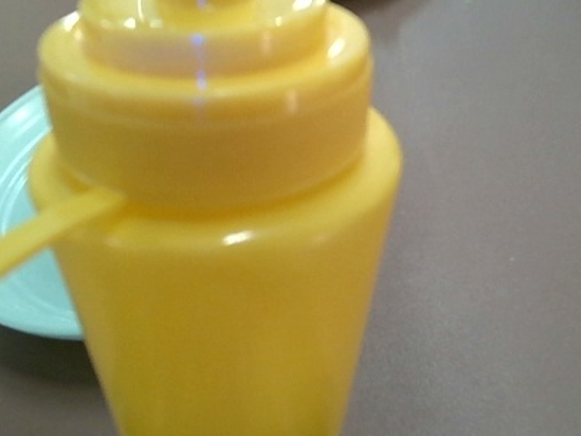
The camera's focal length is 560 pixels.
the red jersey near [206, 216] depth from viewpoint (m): not in frame
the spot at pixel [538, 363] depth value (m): 0.196
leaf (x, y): no leaf visible
